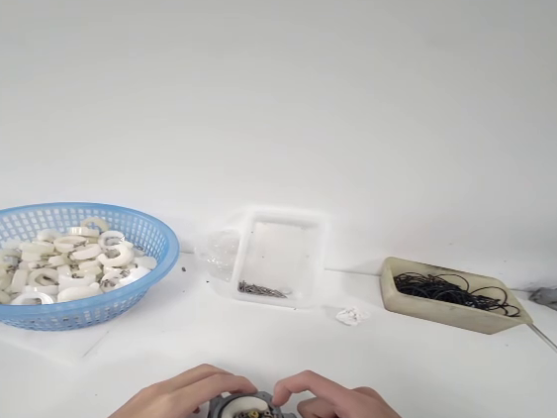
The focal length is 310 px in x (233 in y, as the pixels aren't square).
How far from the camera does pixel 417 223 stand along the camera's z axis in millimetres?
1083

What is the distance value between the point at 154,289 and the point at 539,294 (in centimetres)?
63.3

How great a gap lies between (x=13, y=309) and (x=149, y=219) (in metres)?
0.236

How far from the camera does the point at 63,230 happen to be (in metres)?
0.428

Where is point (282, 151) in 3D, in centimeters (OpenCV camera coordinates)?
(0.5, -26.4, 124.1)

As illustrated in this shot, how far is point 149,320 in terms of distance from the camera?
13.59 inches

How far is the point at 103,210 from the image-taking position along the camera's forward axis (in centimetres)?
44.7

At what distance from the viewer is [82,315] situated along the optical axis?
27.1 centimetres

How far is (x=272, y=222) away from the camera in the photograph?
0.496 meters

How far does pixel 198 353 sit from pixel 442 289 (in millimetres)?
387

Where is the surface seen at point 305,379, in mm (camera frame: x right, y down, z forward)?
(23, 170, 217)

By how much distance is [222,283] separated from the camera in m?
0.450

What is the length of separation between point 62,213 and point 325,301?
1.426 ft

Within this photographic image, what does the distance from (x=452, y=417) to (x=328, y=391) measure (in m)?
0.212

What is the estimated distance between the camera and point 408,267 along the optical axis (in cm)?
54.0

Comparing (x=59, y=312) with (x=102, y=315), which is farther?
(x=102, y=315)

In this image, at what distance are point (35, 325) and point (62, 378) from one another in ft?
0.256

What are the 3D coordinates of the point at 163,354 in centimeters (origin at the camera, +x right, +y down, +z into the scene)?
(-12.5, 21.0, 29.8)

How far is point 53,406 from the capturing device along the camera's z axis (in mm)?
208
